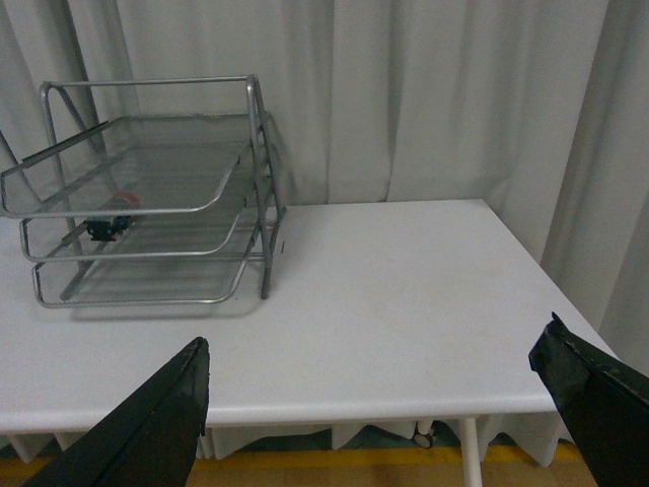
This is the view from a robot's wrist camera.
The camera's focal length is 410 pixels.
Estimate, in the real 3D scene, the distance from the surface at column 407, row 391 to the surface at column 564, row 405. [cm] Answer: ~34.5 cm
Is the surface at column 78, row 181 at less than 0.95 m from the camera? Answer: Yes
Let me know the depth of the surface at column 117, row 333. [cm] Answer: ~50.8 cm
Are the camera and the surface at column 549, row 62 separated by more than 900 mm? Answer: No
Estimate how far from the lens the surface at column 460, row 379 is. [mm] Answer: ~426 mm
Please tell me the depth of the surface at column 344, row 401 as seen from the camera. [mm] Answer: ~408 mm
